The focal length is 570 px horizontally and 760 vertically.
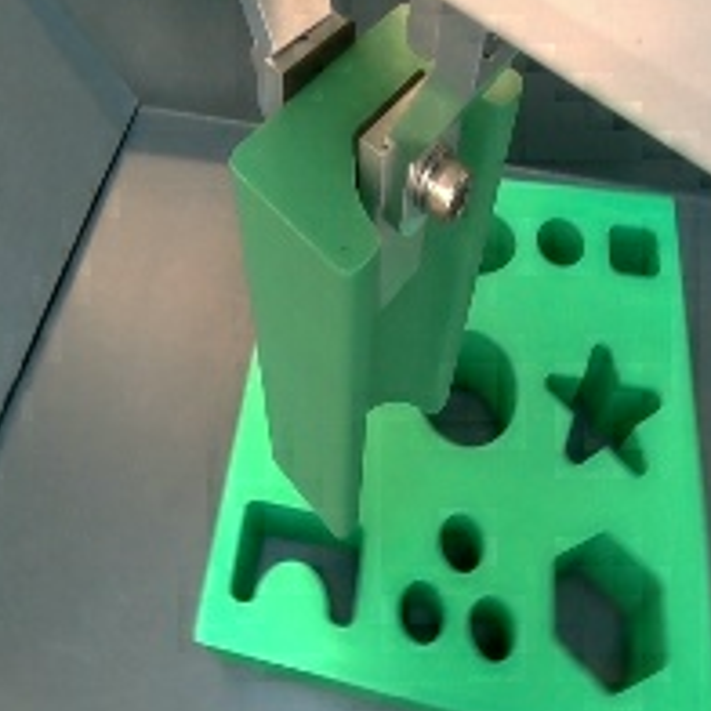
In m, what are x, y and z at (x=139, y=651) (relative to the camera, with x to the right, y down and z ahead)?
(-0.120, 0.123, 0.303)

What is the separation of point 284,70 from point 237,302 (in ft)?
0.906

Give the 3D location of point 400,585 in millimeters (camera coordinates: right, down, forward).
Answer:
(21, 81, 266)

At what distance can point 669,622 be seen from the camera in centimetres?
25.6

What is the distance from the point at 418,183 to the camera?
108 millimetres

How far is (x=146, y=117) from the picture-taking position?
462mm

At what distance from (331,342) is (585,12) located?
0.224ft

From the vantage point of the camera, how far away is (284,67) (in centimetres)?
12.1

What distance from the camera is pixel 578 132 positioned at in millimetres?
393

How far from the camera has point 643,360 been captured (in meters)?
0.303

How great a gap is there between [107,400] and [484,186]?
0.987ft

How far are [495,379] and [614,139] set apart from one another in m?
0.163

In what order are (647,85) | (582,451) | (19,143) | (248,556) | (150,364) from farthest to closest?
(19,143), (150,364), (582,451), (248,556), (647,85)

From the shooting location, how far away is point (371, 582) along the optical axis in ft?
0.877

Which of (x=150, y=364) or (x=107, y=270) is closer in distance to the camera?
(x=150, y=364)

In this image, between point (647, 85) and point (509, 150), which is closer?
point (647, 85)

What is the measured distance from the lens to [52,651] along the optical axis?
30.3 cm

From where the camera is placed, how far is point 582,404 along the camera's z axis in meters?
0.339

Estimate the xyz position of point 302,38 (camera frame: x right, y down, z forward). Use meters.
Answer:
(-0.012, -0.053, 0.125)

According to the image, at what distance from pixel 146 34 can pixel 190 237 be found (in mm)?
130

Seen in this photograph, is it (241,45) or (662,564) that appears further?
(241,45)

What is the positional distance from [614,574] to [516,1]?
0.266 m

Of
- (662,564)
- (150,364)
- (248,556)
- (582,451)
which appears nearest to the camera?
(662,564)
